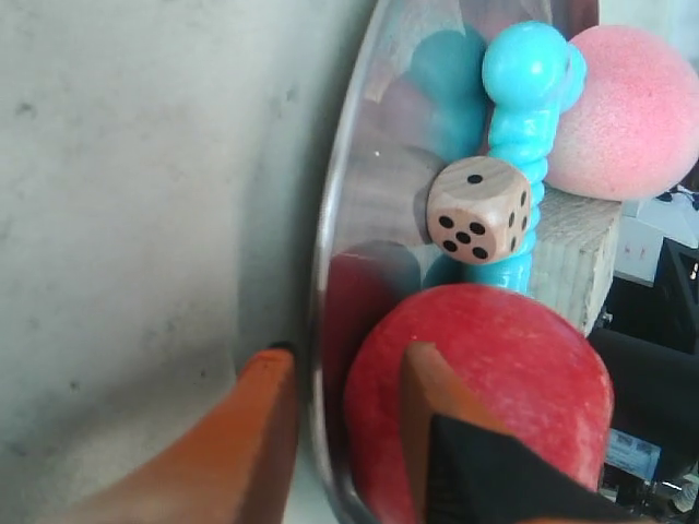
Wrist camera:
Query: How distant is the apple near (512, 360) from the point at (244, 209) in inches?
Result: 3.1
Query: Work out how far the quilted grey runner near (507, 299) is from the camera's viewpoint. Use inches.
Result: quilted grey runner not visible
